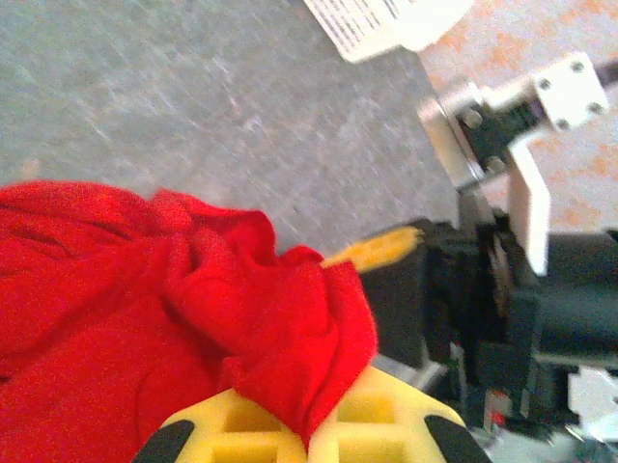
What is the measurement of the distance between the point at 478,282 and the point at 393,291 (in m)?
0.04

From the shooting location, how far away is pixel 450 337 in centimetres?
16.9

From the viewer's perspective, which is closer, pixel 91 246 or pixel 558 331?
pixel 558 331

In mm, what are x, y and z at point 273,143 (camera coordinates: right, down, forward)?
(-34, -98, 417)

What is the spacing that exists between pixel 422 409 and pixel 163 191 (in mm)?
306

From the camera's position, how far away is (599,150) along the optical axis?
548 mm

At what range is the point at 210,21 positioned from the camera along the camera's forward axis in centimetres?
40.2

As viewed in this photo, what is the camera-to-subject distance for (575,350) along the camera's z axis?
148mm

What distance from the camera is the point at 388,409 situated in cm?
7.0

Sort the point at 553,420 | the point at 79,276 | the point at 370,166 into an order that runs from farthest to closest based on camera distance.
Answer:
the point at 370,166 → the point at 553,420 → the point at 79,276

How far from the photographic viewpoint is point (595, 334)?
14.2cm

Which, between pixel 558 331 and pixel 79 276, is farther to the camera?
pixel 79 276

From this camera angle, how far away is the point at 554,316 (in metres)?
0.15

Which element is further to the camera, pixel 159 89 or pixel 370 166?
pixel 370 166

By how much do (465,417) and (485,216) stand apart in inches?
3.56

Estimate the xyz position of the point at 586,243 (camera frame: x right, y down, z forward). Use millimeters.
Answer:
(117, 5, 155)

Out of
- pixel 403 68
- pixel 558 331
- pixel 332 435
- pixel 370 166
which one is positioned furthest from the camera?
pixel 403 68

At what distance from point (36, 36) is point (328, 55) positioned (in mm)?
319

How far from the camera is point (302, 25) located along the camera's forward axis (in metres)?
0.48

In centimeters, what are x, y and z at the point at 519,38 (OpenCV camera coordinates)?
(31.6, -28.6, 55.3)

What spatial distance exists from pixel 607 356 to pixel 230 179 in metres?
0.32

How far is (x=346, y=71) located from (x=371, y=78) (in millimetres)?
46

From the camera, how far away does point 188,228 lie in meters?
0.32
